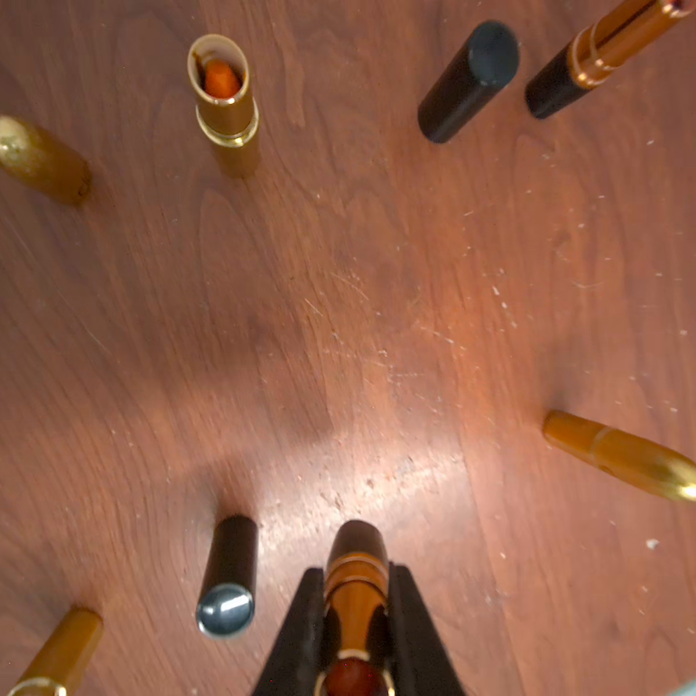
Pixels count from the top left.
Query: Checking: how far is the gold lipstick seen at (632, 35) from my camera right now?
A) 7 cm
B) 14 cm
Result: B
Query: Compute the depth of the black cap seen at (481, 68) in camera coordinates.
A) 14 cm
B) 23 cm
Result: A
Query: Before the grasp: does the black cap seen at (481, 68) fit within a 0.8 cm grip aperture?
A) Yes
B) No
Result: B
